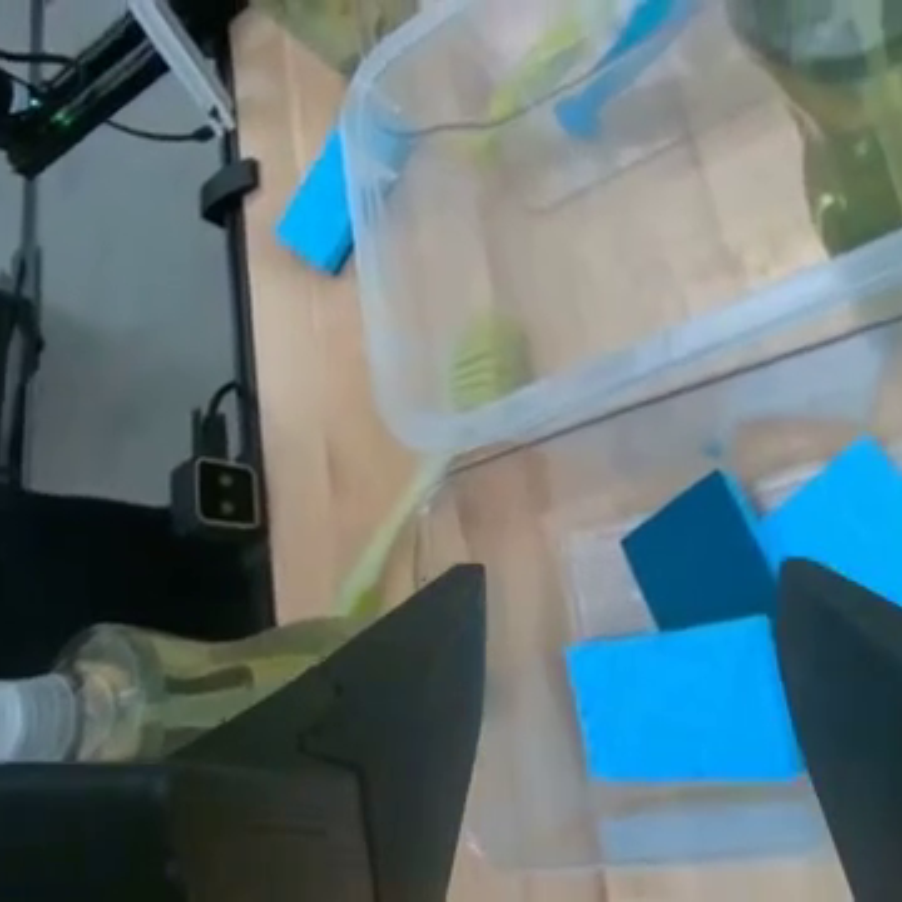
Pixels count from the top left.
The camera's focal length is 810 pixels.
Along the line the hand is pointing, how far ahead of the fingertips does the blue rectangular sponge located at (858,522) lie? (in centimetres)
About 20.8 centimetres along the axis.
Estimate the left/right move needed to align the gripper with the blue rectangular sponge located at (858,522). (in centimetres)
For the blue rectangular sponge located at (858,522): 11.2 centimetres to the right.
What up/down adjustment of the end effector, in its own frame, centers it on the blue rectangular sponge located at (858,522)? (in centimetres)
The up/down offset of the blue rectangular sponge located at (858,522) from the tool axis, in the tool frame, is 8.7 centimetres down.
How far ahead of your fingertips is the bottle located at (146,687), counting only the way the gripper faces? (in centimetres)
12.9 centimetres in the pointing direction.
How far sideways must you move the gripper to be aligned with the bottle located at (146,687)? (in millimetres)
Something like 149 millimetres to the left.
